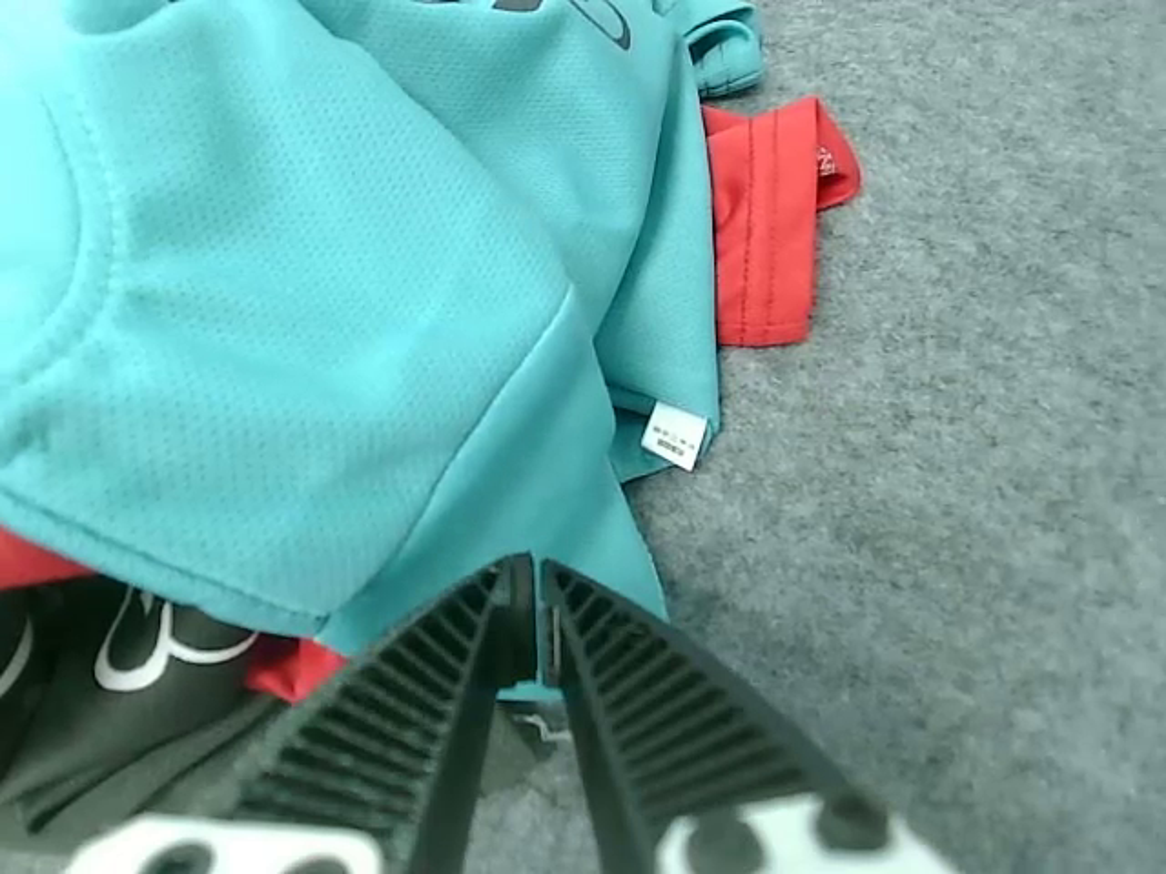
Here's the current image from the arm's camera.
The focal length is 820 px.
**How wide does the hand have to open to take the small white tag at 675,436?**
Roughly 0.013 m.

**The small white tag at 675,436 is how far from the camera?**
Estimated at 0.192 m.

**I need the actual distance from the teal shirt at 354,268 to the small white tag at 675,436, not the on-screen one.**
Approximately 0.092 m.

